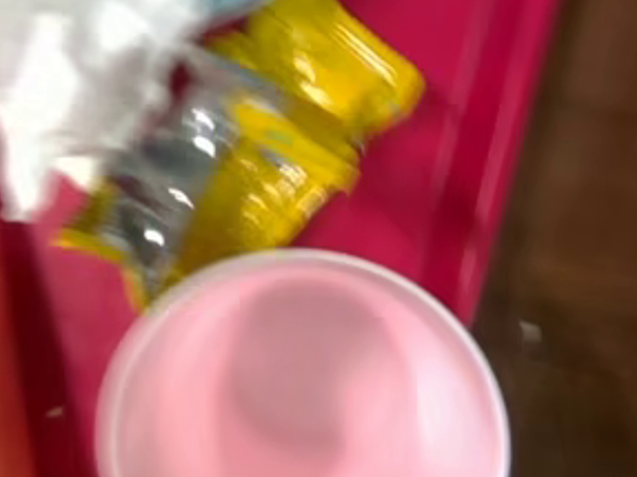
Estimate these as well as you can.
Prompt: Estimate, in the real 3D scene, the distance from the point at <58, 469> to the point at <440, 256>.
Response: roughly 13.8 cm

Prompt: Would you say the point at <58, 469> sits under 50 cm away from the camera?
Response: Yep.

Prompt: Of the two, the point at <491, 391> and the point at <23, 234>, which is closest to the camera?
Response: The point at <491, 391> is closest.

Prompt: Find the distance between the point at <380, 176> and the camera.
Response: Roughly 22.1 cm from the viewpoint.

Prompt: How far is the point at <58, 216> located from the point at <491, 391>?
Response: Just about 14.7 cm.

